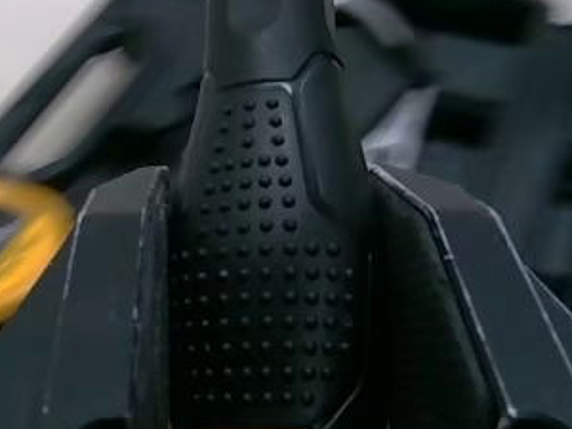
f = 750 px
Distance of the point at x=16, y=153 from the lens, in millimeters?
about 286 millimeters

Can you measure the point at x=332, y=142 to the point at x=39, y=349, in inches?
about 1.6 inches

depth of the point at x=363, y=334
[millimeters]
about 77 millimeters

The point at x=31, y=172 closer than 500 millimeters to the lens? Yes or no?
yes

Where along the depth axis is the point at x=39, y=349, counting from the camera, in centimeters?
about 6.0 centimeters

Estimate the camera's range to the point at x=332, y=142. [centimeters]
about 8.4 centimeters

